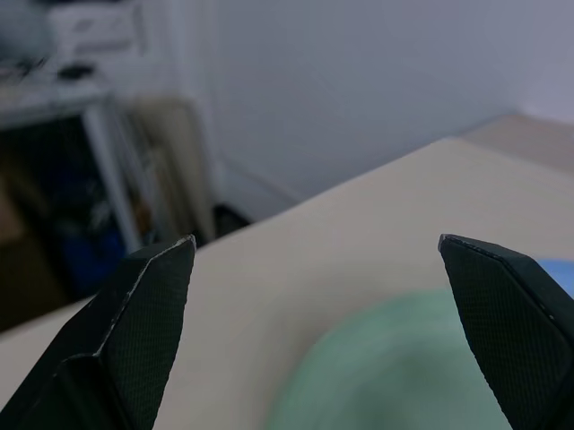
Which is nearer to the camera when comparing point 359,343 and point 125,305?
point 125,305

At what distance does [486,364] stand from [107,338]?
80 millimetres

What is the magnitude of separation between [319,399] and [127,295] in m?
0.13

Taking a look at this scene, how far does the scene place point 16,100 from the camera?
0.89 meters

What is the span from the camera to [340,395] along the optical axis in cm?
17.2

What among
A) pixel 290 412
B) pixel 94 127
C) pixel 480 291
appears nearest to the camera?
pixel 480 291

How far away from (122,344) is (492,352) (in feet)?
0.25

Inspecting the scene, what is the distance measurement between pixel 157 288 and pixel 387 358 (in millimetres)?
142

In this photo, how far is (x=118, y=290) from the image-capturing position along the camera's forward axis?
0.220ft

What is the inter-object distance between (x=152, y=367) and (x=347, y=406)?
12.8 centimetres

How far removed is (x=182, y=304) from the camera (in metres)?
0.09

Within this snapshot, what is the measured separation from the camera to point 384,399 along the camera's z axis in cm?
16.8

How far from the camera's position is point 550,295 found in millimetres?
66

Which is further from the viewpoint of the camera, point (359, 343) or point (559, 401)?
point (359, 343)

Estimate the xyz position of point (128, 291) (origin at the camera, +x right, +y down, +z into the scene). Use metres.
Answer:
(-0.030, 0.014, 0.066)

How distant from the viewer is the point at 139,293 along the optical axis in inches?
2.69

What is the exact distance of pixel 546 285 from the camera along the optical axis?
0.225ft

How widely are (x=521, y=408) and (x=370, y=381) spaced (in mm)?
116

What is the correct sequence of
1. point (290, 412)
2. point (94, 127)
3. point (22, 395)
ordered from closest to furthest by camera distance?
point (22, 395), point (290, 412), point (94, 127)

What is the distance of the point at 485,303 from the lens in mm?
80

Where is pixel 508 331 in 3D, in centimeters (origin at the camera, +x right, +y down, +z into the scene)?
(4.6, 2.4, 7.2)

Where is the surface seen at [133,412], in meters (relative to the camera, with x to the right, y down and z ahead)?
(-0.028, 0.036, 0.064)

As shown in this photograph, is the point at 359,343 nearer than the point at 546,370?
No
